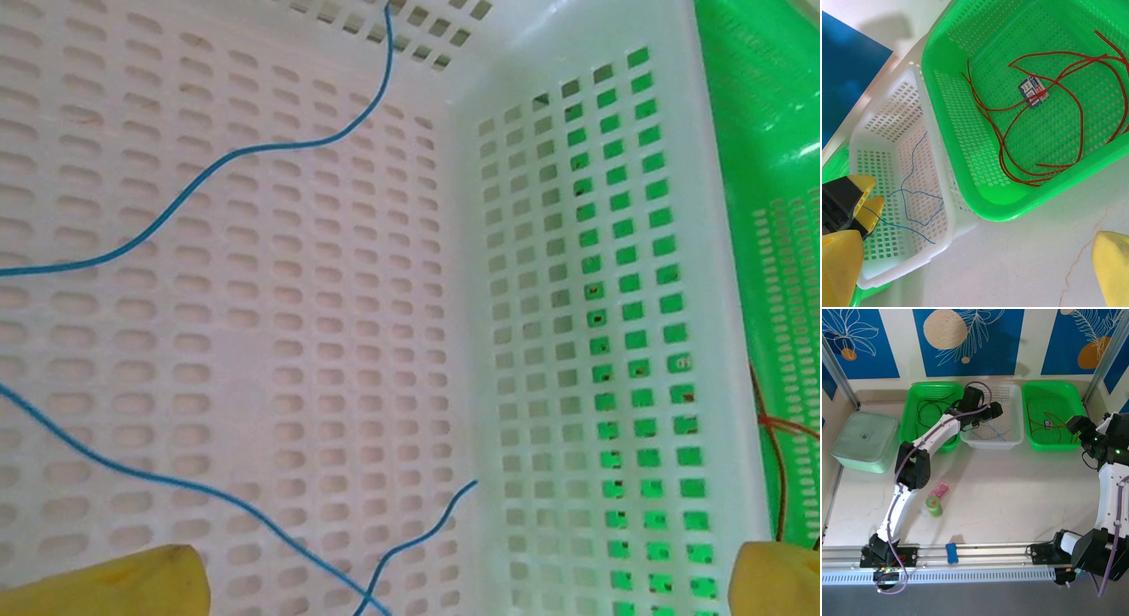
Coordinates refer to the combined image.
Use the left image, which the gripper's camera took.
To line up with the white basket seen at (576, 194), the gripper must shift right.
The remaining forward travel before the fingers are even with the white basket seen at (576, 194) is 0.165 meters.
